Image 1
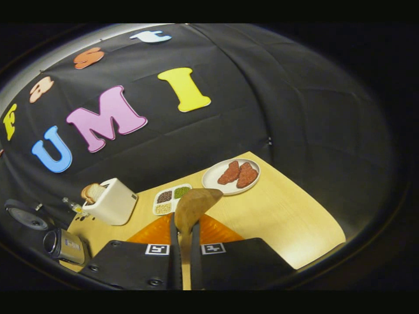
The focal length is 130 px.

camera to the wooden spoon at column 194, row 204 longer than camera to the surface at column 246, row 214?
no
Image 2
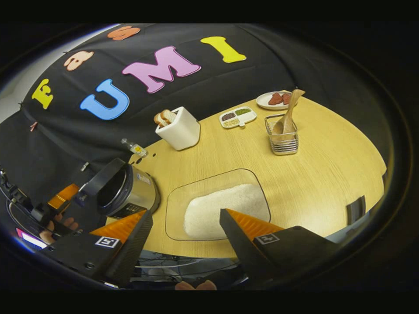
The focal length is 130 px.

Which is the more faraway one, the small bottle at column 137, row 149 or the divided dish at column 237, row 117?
I think the small bottle.
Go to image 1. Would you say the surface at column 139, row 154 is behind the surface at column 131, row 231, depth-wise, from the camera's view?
yes
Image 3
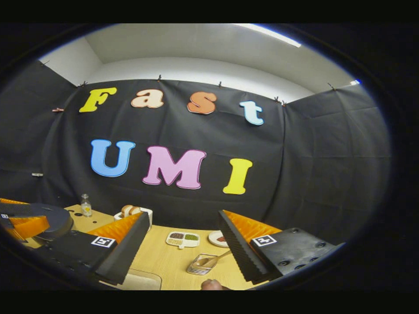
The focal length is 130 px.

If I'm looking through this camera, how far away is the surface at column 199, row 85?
Around 31.7 in.
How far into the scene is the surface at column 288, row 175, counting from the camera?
Roughly 35.1 in from the viewpoint.
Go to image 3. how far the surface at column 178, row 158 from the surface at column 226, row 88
About 26.9 in apart.
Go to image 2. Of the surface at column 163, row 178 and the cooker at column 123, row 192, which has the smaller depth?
Should be the cooker at column 123, row 192.
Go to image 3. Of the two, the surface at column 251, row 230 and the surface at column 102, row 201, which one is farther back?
The farther one is the surface at column 102, row 201.
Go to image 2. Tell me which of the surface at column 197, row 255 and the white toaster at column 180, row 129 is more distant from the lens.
The farther one is the white toaster at column 180, row 129.
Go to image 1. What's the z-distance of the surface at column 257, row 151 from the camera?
Its depth is about 31.5 in.
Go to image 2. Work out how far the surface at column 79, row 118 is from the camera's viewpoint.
It's 20.8 in away.
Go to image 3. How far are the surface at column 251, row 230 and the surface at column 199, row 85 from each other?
Around 38.0 in, point to point.
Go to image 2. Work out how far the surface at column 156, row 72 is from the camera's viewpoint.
Roughly 20.8 in.
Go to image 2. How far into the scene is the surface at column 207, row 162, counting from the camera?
Close to 19.6 in.
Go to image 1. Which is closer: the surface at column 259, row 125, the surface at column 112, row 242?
Should be the surface at column 112, row 242.
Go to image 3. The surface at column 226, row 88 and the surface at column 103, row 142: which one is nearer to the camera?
The surface at column 103, row 142 is closest.
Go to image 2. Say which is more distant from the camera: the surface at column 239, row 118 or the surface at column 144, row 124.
The surface at column 144, row 124 is the more distant one.
